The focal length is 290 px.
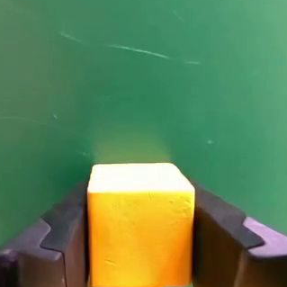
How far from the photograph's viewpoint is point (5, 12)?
8.7 cm

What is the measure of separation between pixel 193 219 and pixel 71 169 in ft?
0.145

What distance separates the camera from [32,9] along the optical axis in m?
0.088

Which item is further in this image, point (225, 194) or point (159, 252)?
point (225, 194)

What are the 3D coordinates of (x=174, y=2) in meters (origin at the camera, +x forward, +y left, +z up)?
(0.093, -0.010, 0.044)

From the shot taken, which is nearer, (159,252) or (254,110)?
(159,252)

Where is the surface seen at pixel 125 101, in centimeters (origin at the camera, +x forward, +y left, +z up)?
(9.7, 0.6, 1.4)

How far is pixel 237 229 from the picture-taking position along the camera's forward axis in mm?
69

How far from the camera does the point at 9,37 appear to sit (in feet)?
0.290

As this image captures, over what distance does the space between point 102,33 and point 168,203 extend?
0.185 feet

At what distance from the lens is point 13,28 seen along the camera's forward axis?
0.289ft

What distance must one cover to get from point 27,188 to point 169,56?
0.066 meters

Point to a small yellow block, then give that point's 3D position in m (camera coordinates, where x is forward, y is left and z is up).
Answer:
[140, 221], at (0.078, 0.001, -0.021)

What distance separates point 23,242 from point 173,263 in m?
0.041

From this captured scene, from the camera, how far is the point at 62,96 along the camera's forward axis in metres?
0.094

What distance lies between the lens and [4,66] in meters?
0.090

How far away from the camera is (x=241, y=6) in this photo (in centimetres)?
9.5
